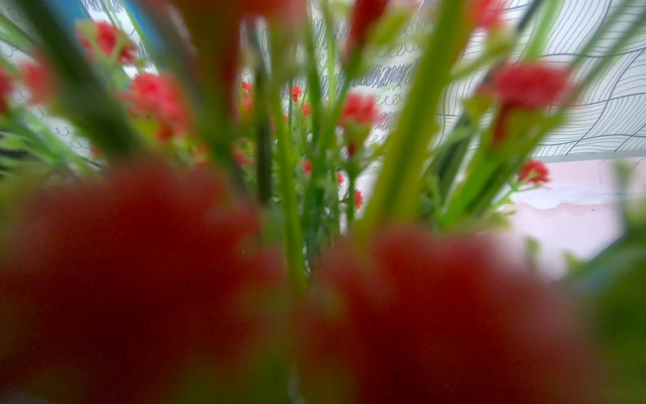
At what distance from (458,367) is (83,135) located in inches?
3.53

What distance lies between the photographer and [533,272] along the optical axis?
0.041 metres

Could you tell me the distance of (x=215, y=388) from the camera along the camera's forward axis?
0.147ft

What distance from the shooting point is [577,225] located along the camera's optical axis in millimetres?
251

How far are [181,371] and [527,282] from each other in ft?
0.220

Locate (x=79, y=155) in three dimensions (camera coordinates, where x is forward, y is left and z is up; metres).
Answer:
(0.058, 0.061, 0.010)

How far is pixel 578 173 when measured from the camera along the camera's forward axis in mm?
305

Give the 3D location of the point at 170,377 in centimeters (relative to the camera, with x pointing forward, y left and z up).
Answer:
(4.5, 3.0, -3.3)

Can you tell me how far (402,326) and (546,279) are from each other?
2.9cm

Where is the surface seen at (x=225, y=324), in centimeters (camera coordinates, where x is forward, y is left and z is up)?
(3.7, 1.5, -1.9)

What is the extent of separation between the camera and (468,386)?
0.146 feet

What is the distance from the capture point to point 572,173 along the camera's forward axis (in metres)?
0.305

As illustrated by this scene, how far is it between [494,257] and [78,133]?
8.6 centimetres

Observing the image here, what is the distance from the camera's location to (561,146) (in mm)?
340

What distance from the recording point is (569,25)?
25.0cm

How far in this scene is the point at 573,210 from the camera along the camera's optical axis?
10.41 inches

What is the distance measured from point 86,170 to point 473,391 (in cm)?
8.5
